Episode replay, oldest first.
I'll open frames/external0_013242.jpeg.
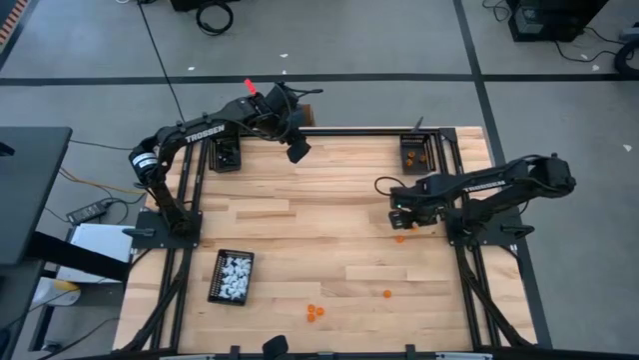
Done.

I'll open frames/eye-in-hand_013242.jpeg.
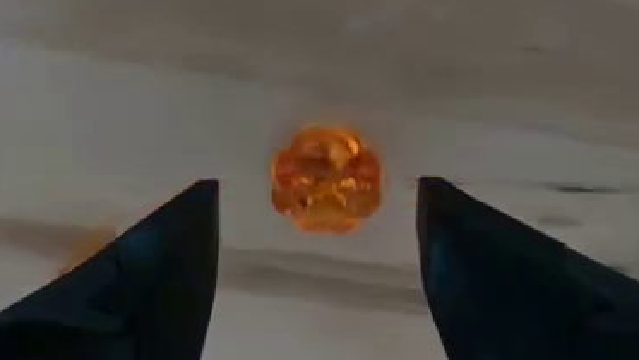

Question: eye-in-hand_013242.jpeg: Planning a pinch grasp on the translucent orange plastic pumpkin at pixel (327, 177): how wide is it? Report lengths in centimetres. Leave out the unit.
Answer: 2.3

